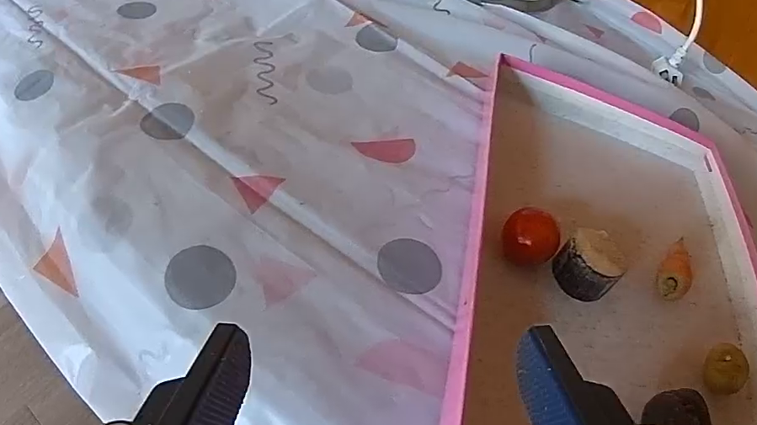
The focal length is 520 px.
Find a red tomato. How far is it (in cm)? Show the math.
Location: (531, 235)
Edge pixels: (531, 207), (531, 268)
Apparent span = 268 - 207 = 61 px
Physical span: about 2.9 cm
Distance from the camera = focal length * physical span / apparent span = 520 * 2.9 / 61 = 24.7 cm
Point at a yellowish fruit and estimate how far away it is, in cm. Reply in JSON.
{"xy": [725, 368], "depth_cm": 20.9}
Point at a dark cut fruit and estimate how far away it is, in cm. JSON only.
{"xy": [589, 264], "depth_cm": 22.7}
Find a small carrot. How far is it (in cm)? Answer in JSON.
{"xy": [674, 271], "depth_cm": 24.5}
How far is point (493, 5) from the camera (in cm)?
46.0
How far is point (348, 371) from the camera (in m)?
0.197
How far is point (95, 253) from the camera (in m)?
0.211
